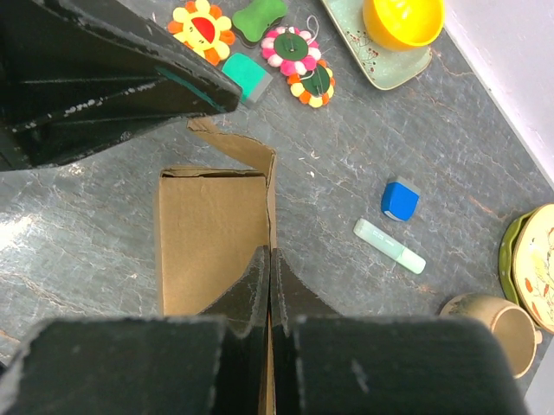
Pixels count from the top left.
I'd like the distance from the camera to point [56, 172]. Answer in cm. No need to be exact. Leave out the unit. 32
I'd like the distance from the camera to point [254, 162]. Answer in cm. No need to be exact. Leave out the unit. 18
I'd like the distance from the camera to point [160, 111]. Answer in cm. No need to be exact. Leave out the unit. 13
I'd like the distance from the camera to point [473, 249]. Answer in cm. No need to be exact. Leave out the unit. 52
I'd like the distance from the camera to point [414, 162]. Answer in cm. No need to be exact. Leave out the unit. 49
